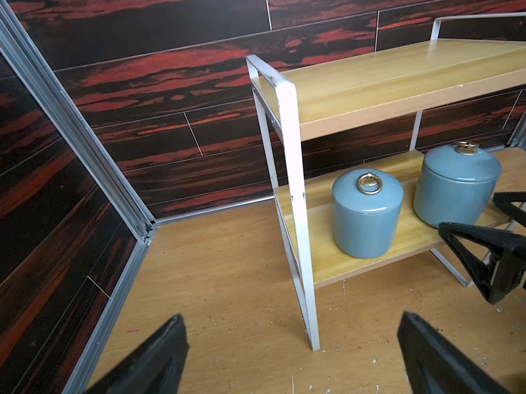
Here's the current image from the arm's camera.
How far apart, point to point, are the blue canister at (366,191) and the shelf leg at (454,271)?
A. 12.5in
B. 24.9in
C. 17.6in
A.

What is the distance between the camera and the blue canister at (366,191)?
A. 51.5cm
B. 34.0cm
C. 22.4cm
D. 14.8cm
C.

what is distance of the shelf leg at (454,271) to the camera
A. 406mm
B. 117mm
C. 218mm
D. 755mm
A.

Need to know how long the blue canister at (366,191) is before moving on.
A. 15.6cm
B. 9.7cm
B.

